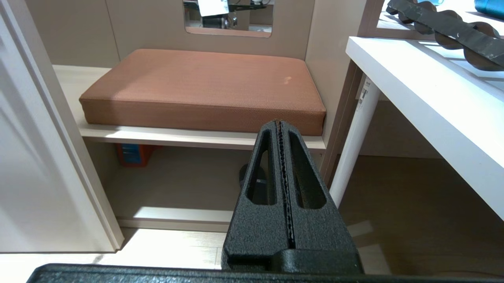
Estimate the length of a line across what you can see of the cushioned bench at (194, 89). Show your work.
True size ≈ 65.5 cm
Opposite edges: (92, 84), (320, 97)
Size in pixels = sqrt((320 - 92)^2 + (97 - 84)^2) = 228 px
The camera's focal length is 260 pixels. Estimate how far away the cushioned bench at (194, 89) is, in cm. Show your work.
Distance = focal length * true size / size in pixels = 260 * 65.5 / 228 = 74.7 cm
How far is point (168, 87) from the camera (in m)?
0.737
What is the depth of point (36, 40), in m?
0.503
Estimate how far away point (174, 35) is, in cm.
100.1
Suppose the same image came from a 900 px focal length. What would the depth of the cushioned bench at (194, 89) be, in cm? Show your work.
Distance = focal length * true size / size in pixels = 900 * 65.5 / 228 = 258.6 cm
